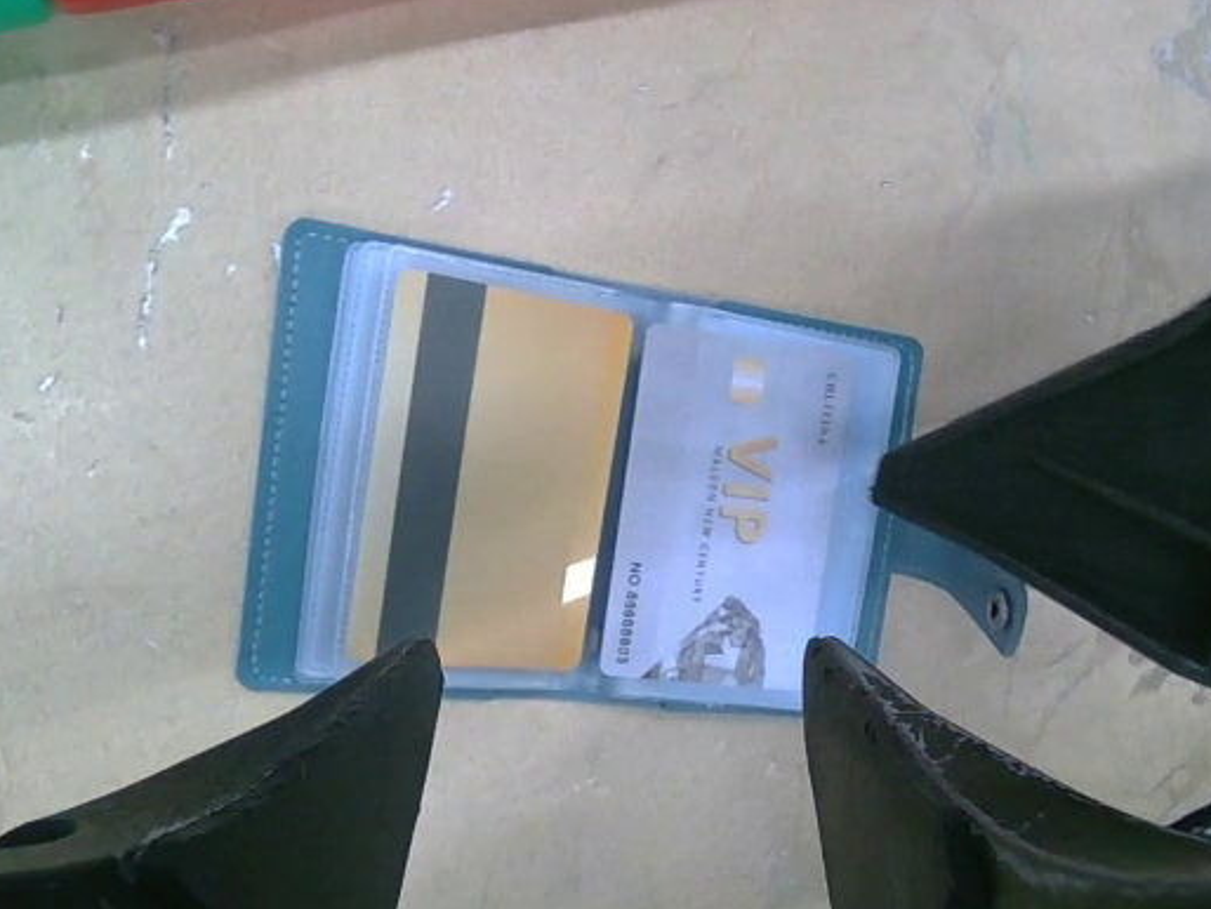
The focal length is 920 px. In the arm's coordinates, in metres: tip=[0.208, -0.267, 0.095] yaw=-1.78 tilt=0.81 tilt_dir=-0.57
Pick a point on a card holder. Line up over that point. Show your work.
Card holder: at (477, 455)
Spot straight below the gripper: (529, 587)
Gap right in the image ≈ -0.012 m
Gap up in the image ≈ 0.030 m
Image right, in the arm's axes = (cos(yaw), sin(yaw)) = (cos(-1.78), sin(-1.78)) = (-0.208, -0.978)
Image up, in the arm's axes = (-sin(yaw), cos(yaw)) = (0.978, -0.208)
Move = gap right × image right + gap up × image up = -0.012 × (-0.208, -0.978) + 0.030 × (0.978, -0.208) = (0.032, 0.005) m
New position = tip + move = (0.208, -0.267) + (0.032, 0.005) = (0.240, -0.262) m
Distance to move = √(0.032² + 0.005²) = 0.032 m
Lined up before moving (within 0.02 m)? 0.032 ≥ 0.02, so no
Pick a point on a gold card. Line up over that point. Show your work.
Gold card: at (503, 392)
Spot straight below the gripper: (529, 587)
Gap right in the image ≈ -0.006 m
Gap up in the image ≈ 0.045 m
Image right, in the arm's axes = (cos(yaw), sin(yaw)) = (cos(-1.78), sin(-1.78)) = (-0.208, -0.978)
Image up, in the arm's axes = (-sin(yaw), cos(yaw)) = (0.978, -0.208)
Move = gap right × image right + gap up × image up = -0.006 × (-0.208, -0.978) + 0.045 × (0.978, -0.208) = (0.045, -0.003) m
New position = tip + move = (0.208, -0.267) + (0.045, -0.003) = (0.253, -0.270) m
Distance to move = √(0.045² + (-0.003)²) = 0.045 m
Lined up before moving (within 0.02 m)? 0.045 ≥ 0.02, so no
